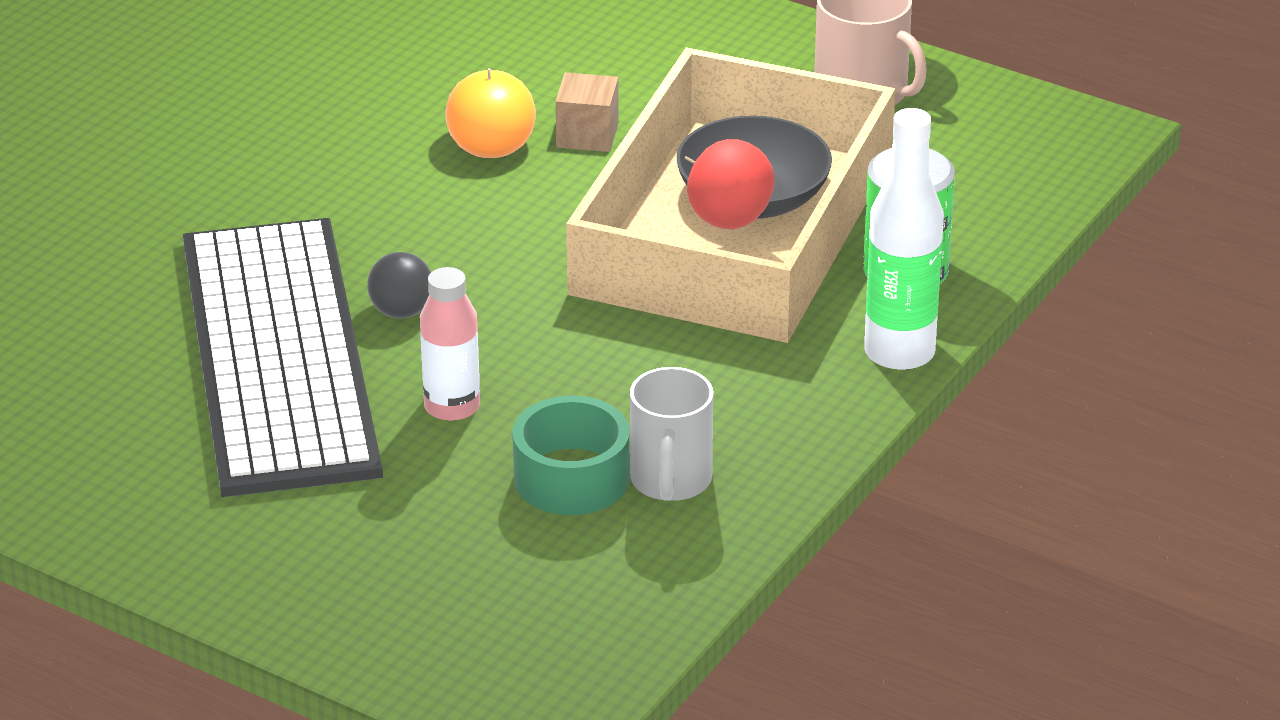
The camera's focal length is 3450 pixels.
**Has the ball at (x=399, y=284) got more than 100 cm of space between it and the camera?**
yes

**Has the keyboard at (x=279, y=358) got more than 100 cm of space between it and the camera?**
yes

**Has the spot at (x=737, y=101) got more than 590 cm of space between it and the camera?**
no

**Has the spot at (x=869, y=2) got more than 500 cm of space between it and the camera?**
no

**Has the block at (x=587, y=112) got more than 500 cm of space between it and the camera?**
no

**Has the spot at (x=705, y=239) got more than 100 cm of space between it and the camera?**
yes

